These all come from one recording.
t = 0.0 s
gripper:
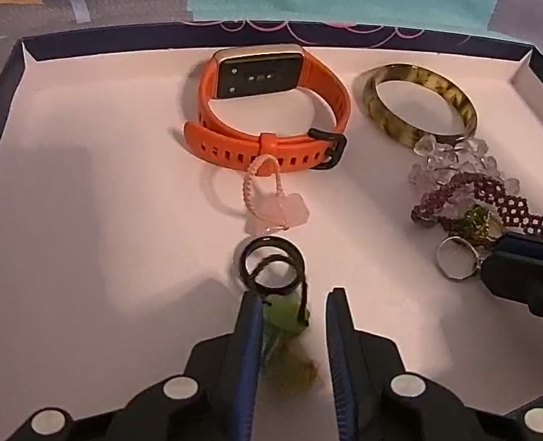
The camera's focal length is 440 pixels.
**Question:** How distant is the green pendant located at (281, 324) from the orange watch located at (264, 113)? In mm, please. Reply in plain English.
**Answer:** Straight-line distance, the orange watch located at (264, 113) to the green pendant located at (281, 324): 101 mm.

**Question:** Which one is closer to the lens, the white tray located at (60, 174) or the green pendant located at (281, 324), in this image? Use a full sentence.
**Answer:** When the white tray located at (60, 174) and the green pendant located at (281, 324) are compared by distance to the camera, the closer is the green pendant.

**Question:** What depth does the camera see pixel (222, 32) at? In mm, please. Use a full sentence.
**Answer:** Looking through the camera, pixel (222, 32) is about 191 mm away.

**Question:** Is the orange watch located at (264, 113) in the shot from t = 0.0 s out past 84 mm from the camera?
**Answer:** Yes.

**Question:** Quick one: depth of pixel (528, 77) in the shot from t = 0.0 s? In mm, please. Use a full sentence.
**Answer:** From where the picture was taken, pixel (528, 77) in the shot from t = 0.0 s is about 240 mm away.

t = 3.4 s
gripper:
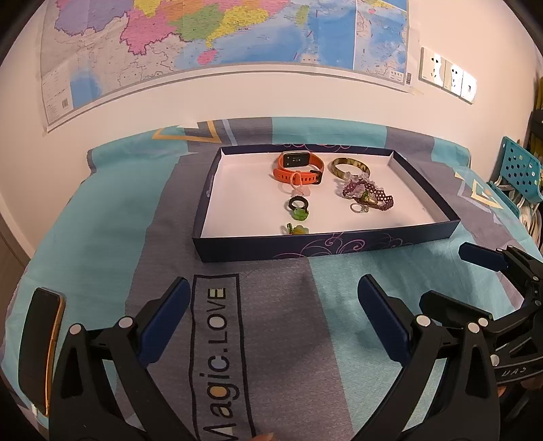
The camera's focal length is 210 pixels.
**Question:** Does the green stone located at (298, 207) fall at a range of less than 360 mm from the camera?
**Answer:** Yes.

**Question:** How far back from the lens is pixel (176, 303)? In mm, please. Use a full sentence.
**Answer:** From the viewpoint of this photo, pixel (176, 303) is 89 mm away.

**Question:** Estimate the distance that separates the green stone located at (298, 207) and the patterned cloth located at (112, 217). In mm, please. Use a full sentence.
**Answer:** Measured in 3D, the distance from the green stone located at (298, 207) to the patterned cloth located at (112, 217) is 246 mm.

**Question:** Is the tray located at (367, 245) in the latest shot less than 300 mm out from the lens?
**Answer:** Yes.

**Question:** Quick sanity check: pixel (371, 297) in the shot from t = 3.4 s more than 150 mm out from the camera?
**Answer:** No.

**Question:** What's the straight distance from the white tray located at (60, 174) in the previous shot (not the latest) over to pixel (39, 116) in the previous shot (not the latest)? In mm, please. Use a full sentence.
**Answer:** A string stretched from the white tray located at (60, 174) in the previous shot (not the latest) to pixel (39, 116) in the previous shot (not the latest) would measure 40 mm.

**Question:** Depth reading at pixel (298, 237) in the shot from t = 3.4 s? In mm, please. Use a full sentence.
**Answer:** The camera is separated from pixel (298, 237) in the shot from t = 3.4 s by 166 mm.

